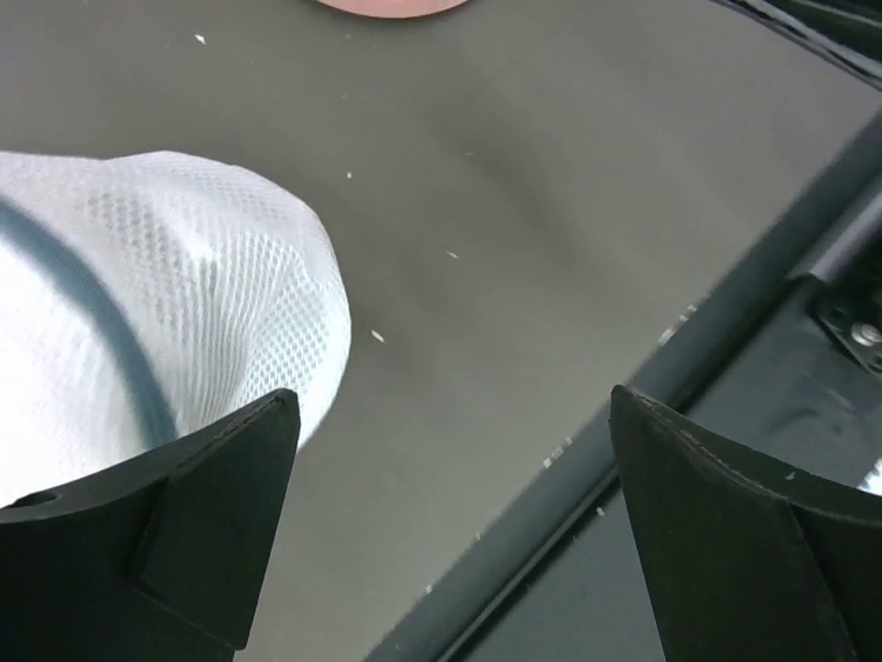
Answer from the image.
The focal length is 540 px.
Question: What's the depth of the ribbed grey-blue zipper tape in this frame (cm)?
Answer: 15.6 centimeters

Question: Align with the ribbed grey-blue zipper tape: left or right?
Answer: Left

